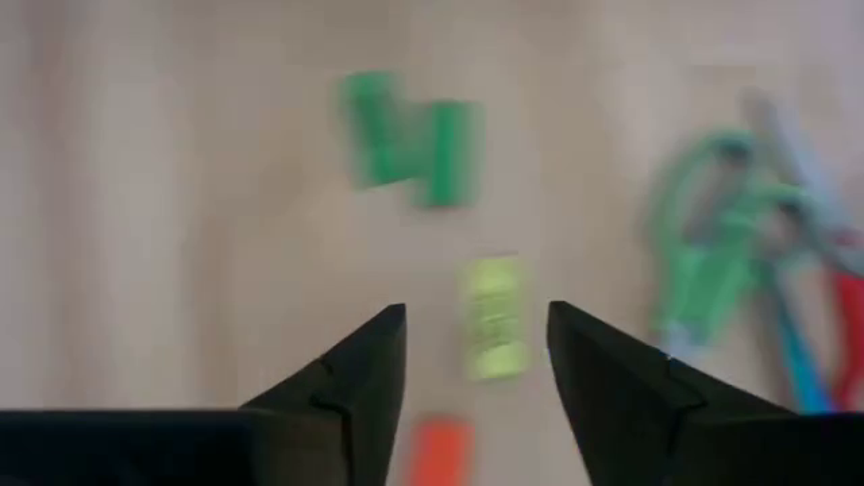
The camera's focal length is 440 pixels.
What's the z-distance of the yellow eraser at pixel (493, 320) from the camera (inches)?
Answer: 7.4 in.
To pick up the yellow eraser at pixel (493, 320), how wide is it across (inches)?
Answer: 1.0 in.
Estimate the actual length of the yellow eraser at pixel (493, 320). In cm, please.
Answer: 5.2 cm.
